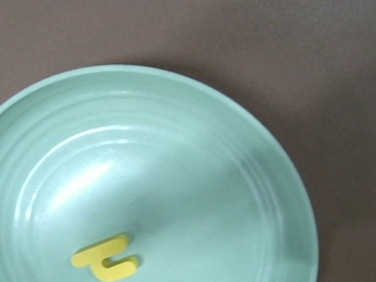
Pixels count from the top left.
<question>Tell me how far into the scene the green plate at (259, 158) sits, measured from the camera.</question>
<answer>19.6 cm.</answer>
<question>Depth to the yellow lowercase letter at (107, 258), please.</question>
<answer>21.2 cm.</answer>
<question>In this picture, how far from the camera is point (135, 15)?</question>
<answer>20.6 cm.</answer>
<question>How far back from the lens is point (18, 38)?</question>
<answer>20.7 cm.</answer>
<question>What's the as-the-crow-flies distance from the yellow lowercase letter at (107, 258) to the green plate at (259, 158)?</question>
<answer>10.1 cm.</answer>
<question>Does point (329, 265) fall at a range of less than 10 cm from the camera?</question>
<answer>No.</answer>
